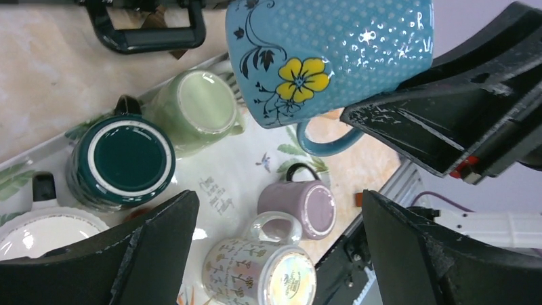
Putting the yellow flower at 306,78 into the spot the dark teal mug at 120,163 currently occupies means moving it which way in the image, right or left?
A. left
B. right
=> A.
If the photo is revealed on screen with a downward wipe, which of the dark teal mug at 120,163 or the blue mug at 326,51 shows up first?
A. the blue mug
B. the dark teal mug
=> A.
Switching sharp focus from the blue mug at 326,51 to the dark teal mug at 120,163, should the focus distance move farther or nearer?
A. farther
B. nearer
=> A.
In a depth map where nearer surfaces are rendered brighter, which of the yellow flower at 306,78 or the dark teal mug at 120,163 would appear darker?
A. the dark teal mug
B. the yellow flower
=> A.
